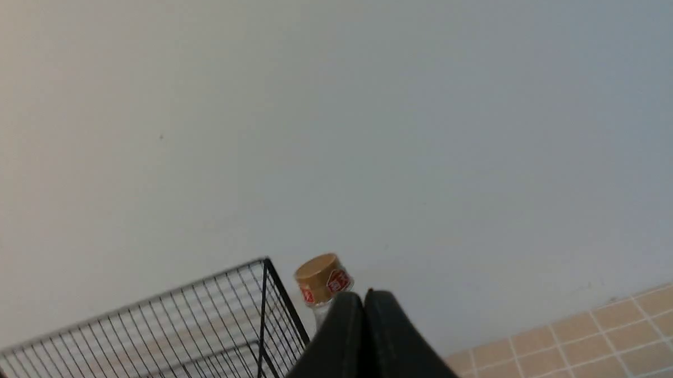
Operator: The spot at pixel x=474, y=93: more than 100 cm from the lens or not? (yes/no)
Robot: no
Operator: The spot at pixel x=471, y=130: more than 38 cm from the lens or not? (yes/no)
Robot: yes
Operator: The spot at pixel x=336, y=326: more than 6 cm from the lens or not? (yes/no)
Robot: yes
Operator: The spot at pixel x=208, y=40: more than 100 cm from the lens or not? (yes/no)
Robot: no
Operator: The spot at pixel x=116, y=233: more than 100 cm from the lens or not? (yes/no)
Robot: no
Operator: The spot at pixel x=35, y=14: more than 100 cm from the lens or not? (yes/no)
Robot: no
